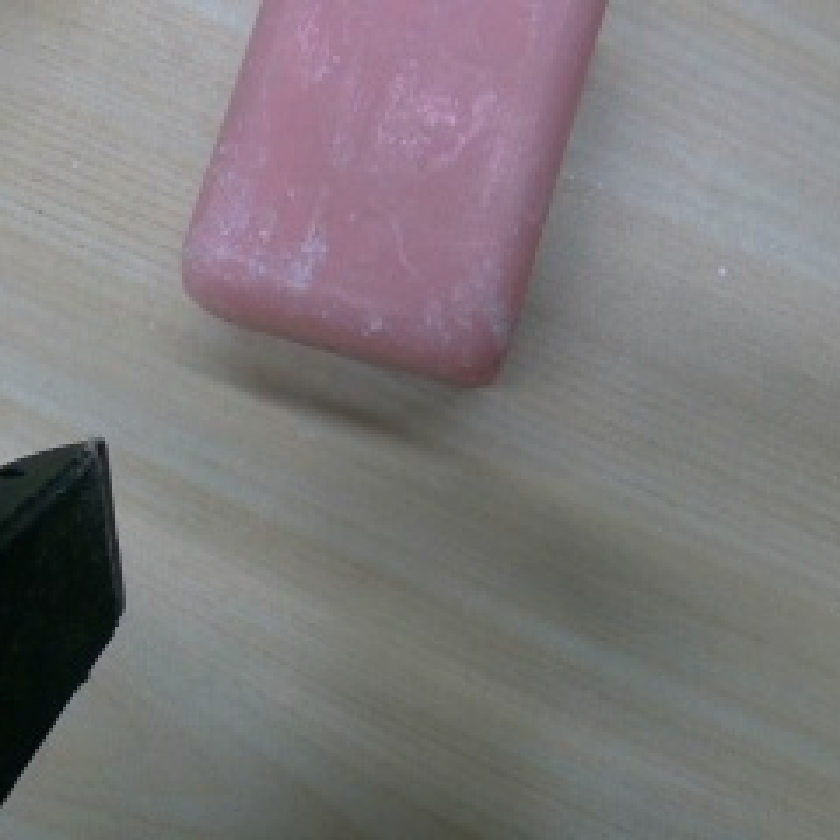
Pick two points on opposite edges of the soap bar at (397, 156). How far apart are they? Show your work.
Actual span ~ 5.0 cm
Edge pixels: (230, 109), (546, 198)
Apparent span = sqrt((546 - 230)**2 + (198 - 109)**2) = 328 px
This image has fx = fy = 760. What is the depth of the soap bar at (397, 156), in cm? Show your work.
Distance from the camera = focal length * actual span / apparent span = 760 * 5.0 / 328 = 11.6 cm
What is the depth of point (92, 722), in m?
0.140
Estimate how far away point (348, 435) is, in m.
0.142
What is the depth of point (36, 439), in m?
0.142
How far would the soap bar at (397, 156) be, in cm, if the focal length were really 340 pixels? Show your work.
Distance from the camera = focal length * actual span / apparent span = 340 * 5.0 / 328 = 5.2 cm
